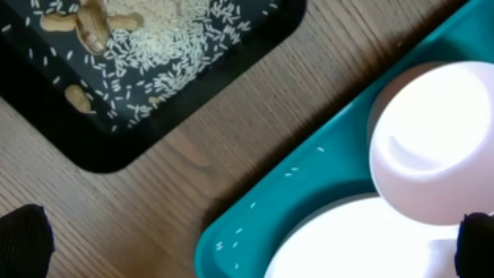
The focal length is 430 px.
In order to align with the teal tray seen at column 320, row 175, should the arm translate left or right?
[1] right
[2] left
1
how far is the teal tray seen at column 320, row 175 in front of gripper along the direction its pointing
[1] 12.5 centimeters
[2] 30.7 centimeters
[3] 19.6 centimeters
3
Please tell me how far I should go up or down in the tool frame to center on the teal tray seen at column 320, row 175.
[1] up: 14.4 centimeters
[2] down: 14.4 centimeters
2
